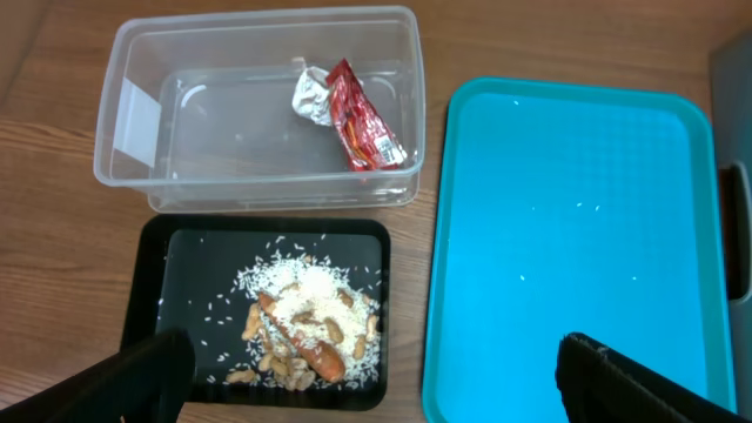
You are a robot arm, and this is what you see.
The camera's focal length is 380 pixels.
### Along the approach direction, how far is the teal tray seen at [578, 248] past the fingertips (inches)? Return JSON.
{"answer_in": 11.7}

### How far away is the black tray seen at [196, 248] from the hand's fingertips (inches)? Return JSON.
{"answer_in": 15.8}

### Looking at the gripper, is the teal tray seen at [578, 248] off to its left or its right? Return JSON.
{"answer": "right"}

